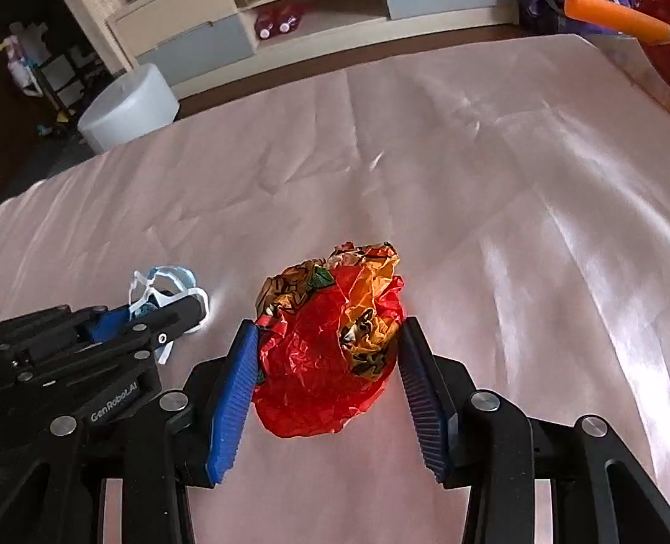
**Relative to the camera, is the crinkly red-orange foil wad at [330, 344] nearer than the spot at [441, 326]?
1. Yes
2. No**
1

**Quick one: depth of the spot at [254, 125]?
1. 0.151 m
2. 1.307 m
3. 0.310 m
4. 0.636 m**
3

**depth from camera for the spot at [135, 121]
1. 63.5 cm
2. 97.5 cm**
2

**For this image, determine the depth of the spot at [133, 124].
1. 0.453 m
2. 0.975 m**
2

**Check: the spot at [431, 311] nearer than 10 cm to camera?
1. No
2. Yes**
1

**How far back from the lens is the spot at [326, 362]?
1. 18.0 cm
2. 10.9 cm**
2

